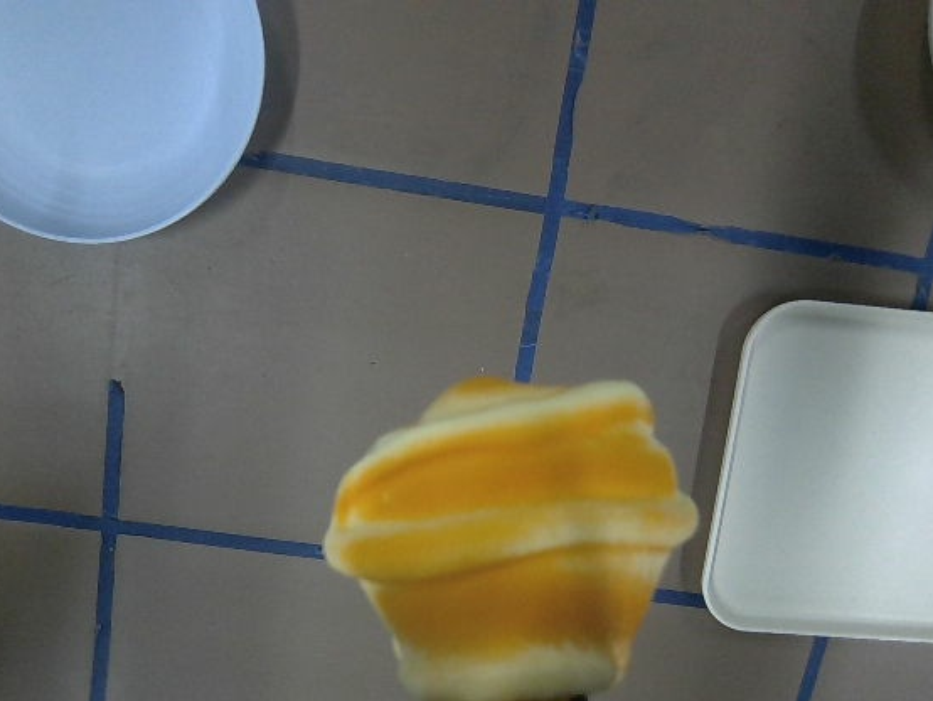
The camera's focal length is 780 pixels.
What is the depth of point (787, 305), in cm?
47.1
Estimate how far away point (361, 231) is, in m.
0.46
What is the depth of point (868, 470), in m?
0.51
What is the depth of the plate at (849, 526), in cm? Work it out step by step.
True size ~ 22.2 cm
Edge pixels: (843, 636), (862, 307)
Apparent size = sqrt((862 - 843)**2 + (636 - 307)**2) = 330 px
Distance = focal length * true size / apparent size = 780 * 22.2 / 330 = 52.5 cm
